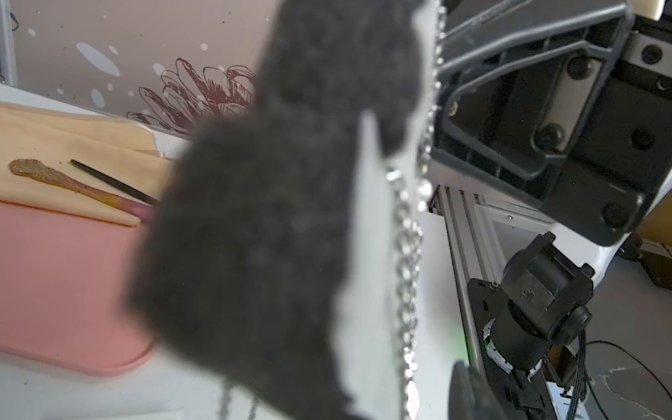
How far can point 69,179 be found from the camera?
52.1 centimetres

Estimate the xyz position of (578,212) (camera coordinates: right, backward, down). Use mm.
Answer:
(81, -129, 1)

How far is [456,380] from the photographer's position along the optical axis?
0.320ft

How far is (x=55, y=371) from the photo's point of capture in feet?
1.266

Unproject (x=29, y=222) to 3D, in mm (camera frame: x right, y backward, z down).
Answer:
(-305, -478, 6)

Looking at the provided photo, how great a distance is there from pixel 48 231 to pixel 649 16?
1.750 ft

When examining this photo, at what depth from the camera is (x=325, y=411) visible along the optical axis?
0.045 metres

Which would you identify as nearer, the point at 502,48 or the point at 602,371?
the point at 502,48

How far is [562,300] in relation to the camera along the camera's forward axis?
38.4 cm

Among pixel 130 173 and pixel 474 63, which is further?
pixel 130 173

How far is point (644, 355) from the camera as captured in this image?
1.819 ft

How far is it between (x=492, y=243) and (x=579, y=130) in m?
0.567

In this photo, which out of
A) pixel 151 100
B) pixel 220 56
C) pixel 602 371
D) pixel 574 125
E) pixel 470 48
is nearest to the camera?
pixel 470 48

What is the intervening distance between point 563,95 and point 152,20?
25.90 inches

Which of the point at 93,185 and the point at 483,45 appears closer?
the point at 483,45

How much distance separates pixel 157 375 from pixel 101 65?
1.621 ft

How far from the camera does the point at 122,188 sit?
532 mm

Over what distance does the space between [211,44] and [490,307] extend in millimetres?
538

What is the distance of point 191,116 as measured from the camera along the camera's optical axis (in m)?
0.721

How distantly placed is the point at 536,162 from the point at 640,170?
3.4 centimetres

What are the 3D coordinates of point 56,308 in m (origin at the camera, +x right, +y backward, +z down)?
(-0.238, -0.418, 0.076)

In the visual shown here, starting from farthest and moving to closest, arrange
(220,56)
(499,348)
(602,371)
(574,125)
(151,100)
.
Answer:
(151,100) > (220,56) > (602,371) > (499,348) > (574,125)

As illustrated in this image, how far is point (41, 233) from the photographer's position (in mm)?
471
